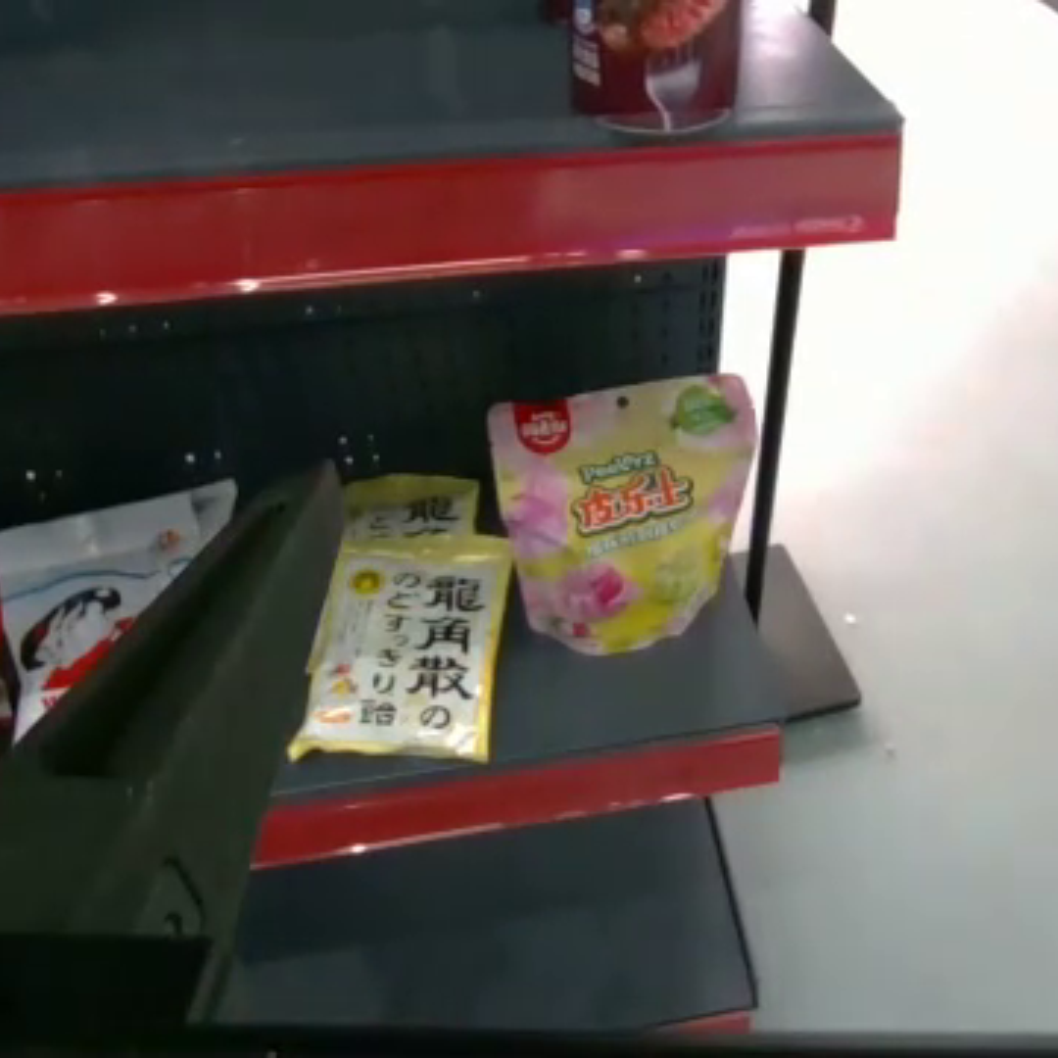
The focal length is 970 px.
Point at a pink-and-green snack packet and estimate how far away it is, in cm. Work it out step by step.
Pixel: (615, 515)
Endpoints: (506, 536), (741, 501)
Size in pixels = √((741 − 506)² + (536 − 501)²) = 238 px
True size ≈ 16.5 cm
Distance from the camera = focal length × true size / size in pixels = 970 × 16.5 / 238 = 67.2 cm
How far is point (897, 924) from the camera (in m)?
1.09
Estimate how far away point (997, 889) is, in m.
1.13
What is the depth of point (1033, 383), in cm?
184.6
